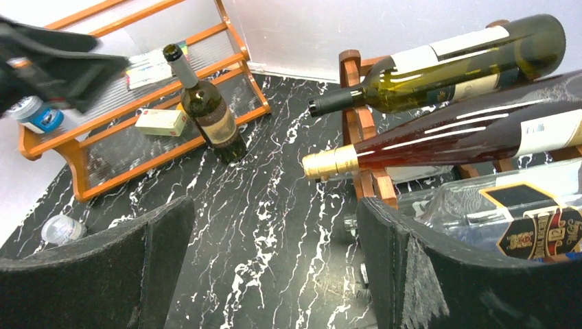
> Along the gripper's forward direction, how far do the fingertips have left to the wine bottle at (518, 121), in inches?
Approximately 5 inches
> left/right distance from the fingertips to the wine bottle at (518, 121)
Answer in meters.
Right: 0.23 meters
